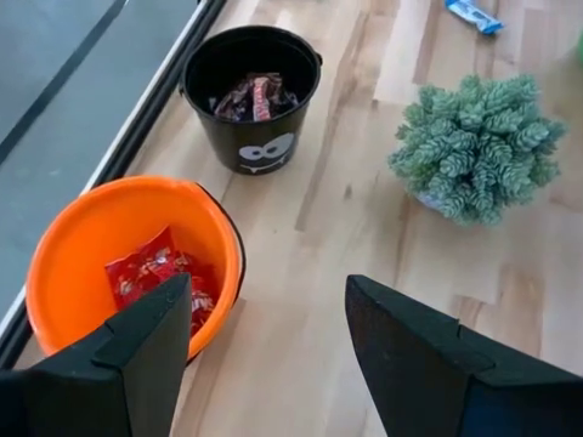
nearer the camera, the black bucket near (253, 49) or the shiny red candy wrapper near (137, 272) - the shiny red candy wrapper
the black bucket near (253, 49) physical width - 14.1 cm
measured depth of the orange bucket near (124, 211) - 36.4 cm
